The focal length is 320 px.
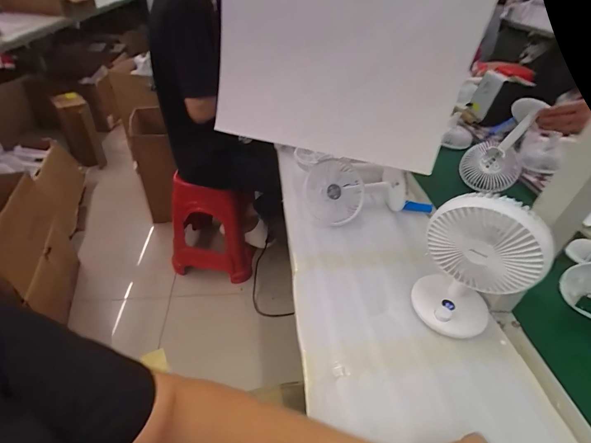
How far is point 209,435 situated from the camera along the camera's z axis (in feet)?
1.00

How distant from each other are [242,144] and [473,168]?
2.710 ft

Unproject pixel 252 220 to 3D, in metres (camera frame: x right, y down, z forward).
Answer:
(-0.198, -0.007, 1.507)

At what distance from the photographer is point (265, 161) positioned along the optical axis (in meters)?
1.29

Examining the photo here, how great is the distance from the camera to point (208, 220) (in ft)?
5.91

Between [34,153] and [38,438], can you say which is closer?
[38,438]

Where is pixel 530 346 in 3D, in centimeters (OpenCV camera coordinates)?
(35.1, 18.7, 48.4)

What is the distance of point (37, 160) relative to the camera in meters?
2.17

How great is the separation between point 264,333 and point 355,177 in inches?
35.32

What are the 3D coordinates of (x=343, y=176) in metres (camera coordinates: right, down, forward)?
(0.099, -0.094, 0.672)

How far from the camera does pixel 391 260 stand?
22.76 inches

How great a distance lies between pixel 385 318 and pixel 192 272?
1.32 meters

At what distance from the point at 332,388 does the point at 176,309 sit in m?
1.22

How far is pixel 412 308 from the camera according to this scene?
20.05 inches

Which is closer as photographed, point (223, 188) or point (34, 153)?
point (223, 188)

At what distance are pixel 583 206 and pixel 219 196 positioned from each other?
1.21 meters

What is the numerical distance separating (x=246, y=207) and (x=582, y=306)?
116.6 cm

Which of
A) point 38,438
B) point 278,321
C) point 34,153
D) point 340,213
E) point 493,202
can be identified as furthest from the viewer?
point 34,153

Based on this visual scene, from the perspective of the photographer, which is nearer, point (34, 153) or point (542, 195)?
point (542, 195)

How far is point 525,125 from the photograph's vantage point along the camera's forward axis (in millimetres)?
753

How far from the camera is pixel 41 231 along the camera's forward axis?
4.475 feet

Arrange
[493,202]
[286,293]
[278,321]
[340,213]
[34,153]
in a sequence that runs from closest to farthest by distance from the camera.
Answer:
[493,202] → [340,213] → [278,321] → [286,293] → [34,153]

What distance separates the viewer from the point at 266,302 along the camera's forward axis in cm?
165.4
